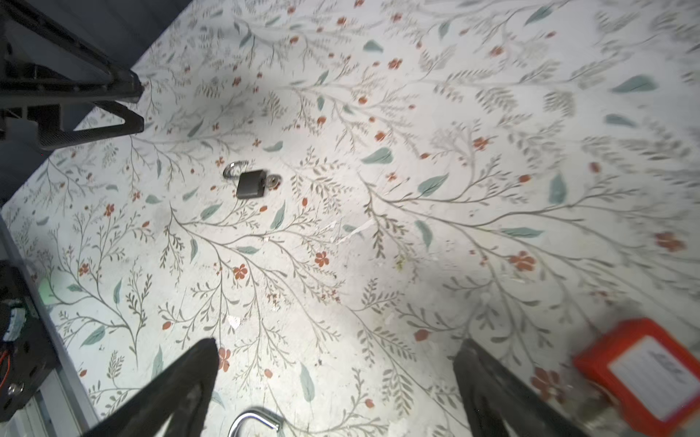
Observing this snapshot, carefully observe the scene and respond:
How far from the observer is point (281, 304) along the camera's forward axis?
22.8 cm

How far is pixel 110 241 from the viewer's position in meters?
0.320

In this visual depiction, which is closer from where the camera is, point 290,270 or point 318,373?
point 318,373

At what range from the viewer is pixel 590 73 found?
0.228 meters

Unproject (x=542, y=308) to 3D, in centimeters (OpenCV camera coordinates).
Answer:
(14.7, 6.4, 17.5)

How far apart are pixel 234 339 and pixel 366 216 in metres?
0.163

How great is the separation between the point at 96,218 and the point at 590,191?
561mm

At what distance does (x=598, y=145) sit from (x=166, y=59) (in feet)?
2.071

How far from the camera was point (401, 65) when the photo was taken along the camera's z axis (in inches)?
11.64

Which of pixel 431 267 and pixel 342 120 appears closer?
pixel 431 267

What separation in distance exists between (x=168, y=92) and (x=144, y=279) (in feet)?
0.985

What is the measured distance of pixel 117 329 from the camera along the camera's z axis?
0.877ft

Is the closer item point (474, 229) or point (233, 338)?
point (474, 229)

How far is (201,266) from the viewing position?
26.8cm

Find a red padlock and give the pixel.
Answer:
(640, 374)

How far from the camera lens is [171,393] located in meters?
0.070

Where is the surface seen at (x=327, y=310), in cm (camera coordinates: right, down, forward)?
(-0.9, 7.9, 21.5)

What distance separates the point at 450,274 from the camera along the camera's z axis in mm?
199
